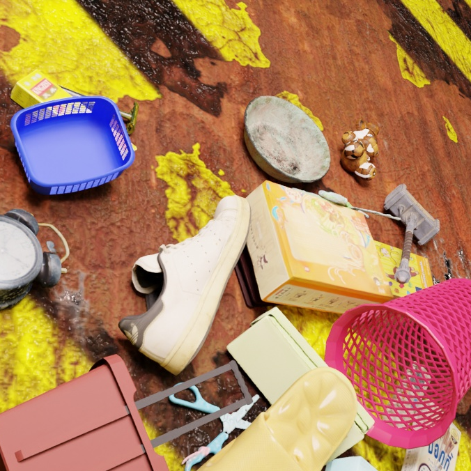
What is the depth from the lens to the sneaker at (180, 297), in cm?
73.6
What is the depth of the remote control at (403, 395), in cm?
89.8
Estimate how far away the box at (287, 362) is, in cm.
76.7
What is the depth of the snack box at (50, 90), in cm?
77.0
